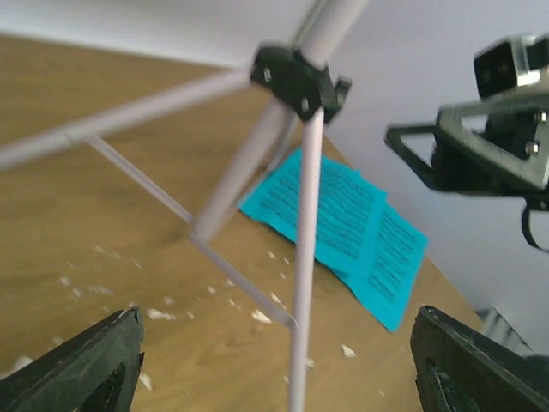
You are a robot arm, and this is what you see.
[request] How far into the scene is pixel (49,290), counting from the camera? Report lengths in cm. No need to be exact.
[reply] 28 centimeters
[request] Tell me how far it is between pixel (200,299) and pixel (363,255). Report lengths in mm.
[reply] 255 millimeters
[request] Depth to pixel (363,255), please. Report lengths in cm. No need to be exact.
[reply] 49 centimeters
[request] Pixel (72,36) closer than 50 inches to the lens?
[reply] Yes
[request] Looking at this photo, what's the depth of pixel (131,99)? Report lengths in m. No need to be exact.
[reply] 0.49 meters
